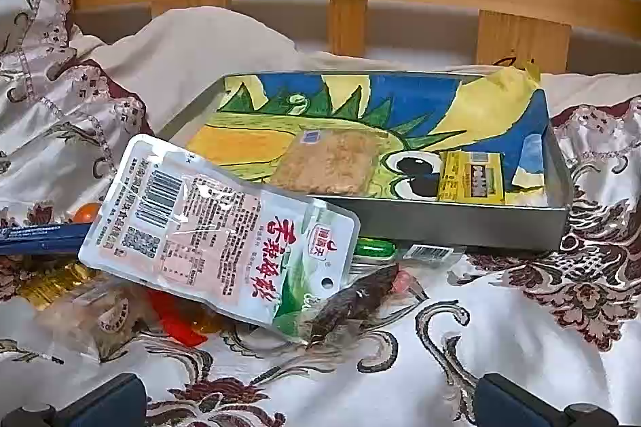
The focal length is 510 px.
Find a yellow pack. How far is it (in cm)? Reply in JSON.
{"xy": [474, 174], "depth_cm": 38.3}
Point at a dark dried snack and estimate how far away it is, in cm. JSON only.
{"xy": [352, 303], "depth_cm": 29.0}
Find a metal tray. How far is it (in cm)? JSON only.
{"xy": [447, 229], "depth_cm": 33.6}
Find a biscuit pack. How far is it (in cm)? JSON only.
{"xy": [339, 161], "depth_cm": 40.9}
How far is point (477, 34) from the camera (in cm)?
56.6
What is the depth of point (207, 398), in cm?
22.3
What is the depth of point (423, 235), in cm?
34.4
